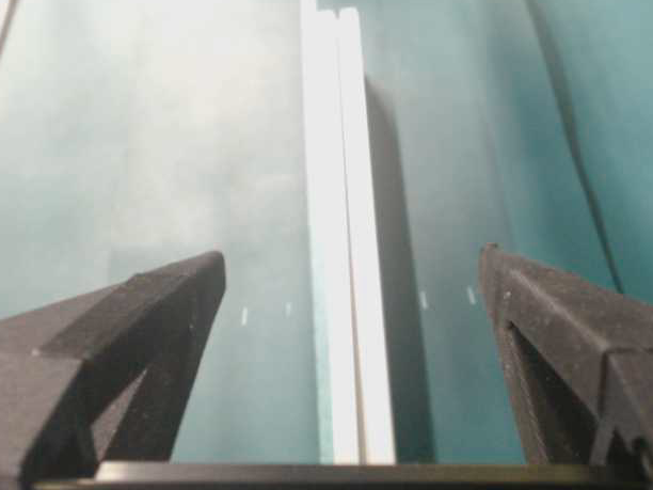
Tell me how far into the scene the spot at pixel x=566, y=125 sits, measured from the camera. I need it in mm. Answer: 497 mm
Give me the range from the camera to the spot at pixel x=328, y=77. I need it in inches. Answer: 20.2 in
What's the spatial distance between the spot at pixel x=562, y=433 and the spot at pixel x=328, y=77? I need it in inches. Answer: 16.7 in
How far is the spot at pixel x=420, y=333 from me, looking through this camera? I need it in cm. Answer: 42.1 cm
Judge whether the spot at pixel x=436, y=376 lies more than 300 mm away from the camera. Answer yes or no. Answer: yes
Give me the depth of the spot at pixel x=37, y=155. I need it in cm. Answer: 54.2 cm
